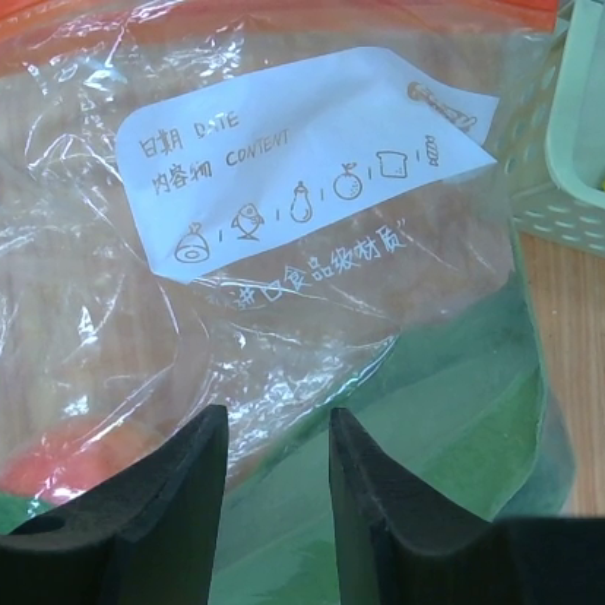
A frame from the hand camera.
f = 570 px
Q: How far from the white label at <238, 167> is the bag at <161, 211>, in cm?
A: 2.6 centimeters
Q: What gripper opening do I need for the white label, in cm?
A: 4.9 centimeters
Q: longest dimension the white label
[cm]
A: 11.2 centimeters
